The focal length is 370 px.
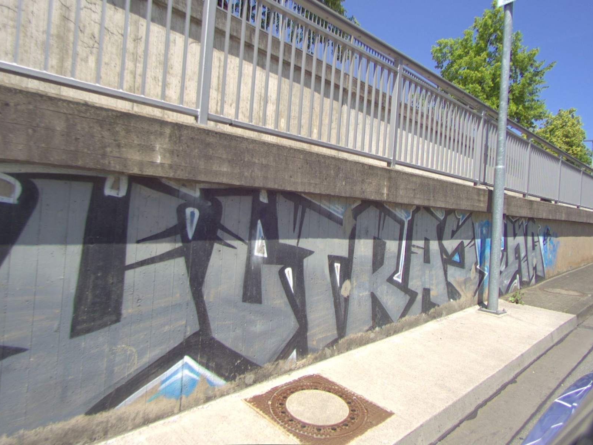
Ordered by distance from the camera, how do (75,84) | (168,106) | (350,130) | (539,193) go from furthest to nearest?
(539,193)
(350,130)
(168,106)
(75,84)

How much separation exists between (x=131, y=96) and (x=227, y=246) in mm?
1149

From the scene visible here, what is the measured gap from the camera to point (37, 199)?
5.95 ft

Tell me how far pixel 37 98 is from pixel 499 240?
666cm

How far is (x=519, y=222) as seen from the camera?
23.0ft

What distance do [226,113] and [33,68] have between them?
118 cm

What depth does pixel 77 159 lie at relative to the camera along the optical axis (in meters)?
1.85

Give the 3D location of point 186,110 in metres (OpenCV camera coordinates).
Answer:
(-0.75, -0.73, 2.44)

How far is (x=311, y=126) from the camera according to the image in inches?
129

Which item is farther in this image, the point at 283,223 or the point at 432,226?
the point at 432,226

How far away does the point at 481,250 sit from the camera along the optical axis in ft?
19.4

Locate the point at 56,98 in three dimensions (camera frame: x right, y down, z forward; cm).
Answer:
(-121, -60, 177)

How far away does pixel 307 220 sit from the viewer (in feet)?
10.6

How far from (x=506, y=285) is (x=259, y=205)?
5575mm

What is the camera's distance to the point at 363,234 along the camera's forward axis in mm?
3812

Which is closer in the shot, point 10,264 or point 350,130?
point 10,264

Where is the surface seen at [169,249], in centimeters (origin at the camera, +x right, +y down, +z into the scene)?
(-82, 17, 234)

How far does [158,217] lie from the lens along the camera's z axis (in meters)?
2.27

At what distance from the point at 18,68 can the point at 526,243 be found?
8.22 m

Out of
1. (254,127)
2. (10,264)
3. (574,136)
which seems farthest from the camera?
(574,136)

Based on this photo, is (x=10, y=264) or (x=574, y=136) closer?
(x=10, y=264)

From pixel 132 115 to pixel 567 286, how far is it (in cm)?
869

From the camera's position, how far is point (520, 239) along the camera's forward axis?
7.12 meters
